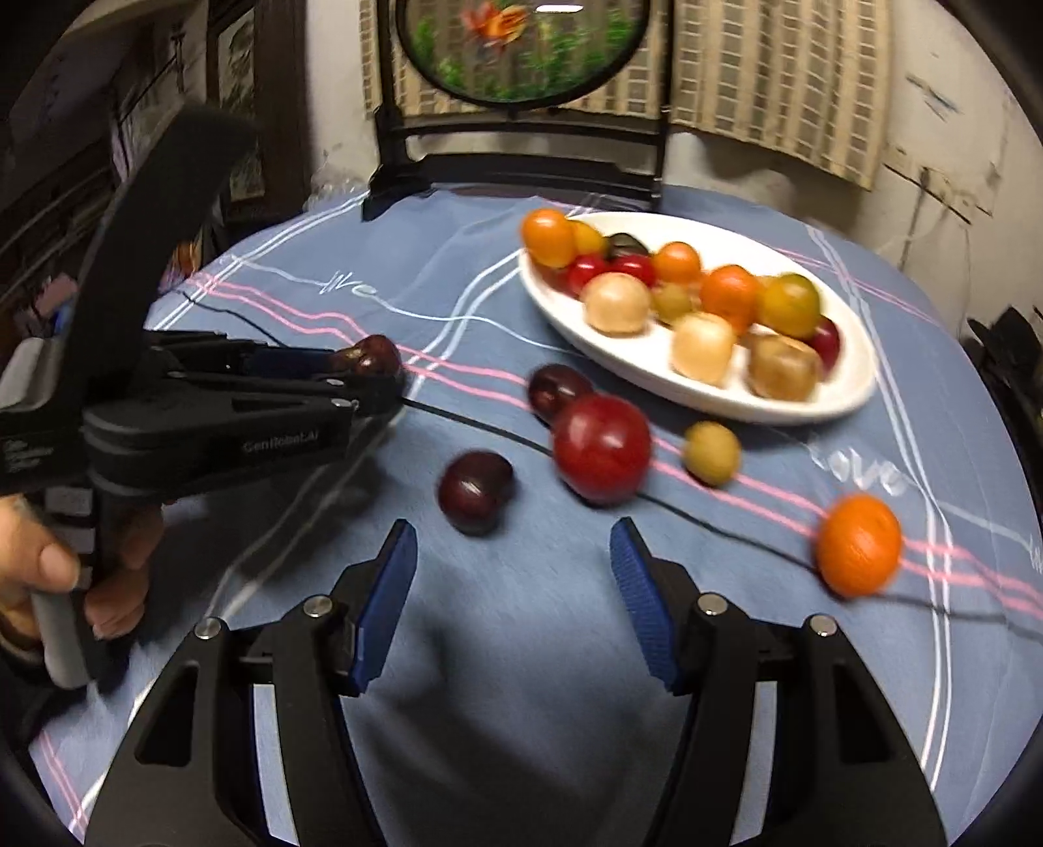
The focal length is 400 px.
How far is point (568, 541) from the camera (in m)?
0.15
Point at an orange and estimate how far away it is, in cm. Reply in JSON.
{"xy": [729, 292], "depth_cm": 20.5}
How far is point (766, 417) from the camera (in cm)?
15.5
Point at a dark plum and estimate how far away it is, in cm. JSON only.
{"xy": [476, 487], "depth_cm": 14.2}
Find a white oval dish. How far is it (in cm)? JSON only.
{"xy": [653, 230], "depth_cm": 31.2}
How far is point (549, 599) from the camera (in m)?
0.13
